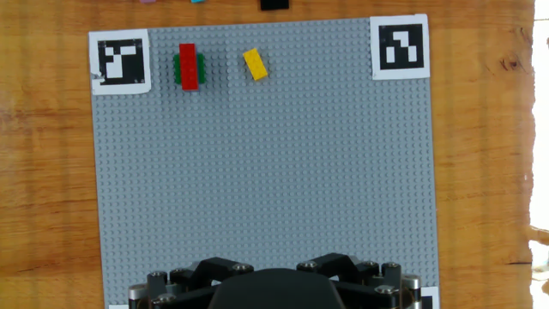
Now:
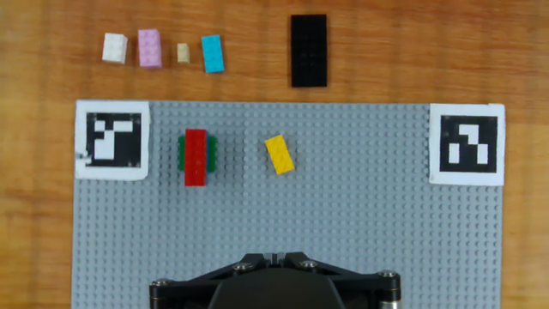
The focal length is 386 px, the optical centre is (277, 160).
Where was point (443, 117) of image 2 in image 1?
[380, 27]
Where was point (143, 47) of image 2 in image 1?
out of view
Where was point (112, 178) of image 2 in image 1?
[123, 93]
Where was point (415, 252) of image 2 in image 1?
[365, 136]
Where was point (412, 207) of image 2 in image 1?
[360, 100]
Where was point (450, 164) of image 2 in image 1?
[388, 63]
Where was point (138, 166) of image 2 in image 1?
[143, 82]
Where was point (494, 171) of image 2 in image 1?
[422, 66]
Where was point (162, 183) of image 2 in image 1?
[163, 94]
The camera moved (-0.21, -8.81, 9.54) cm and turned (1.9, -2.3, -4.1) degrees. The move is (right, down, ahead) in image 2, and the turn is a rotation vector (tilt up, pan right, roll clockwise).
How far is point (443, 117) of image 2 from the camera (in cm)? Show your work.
Match in image 1: (380, 27)
Lens distortion: small
Corrected for the turn = (380, 27) rotated by (-1.9, 2.3, 4.1) degrees = (404, 48)
Parallax in y = 48 - 117 = -69 px
Pixels from centre = 48 - 160 = -112 px
Depth = (focal length * move down - pixels from centre * move ahead) / parallax = (386 * (-8.81) - (-112) * 9.54) / (-69) = (-3400.66 - (-1068.48)) / (-69) = -2332.18 / (-69) = 33.8 cm
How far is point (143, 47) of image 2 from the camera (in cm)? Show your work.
Match in image 1: out of view, so can't triangulate
Depth ≈ 34.1 cm
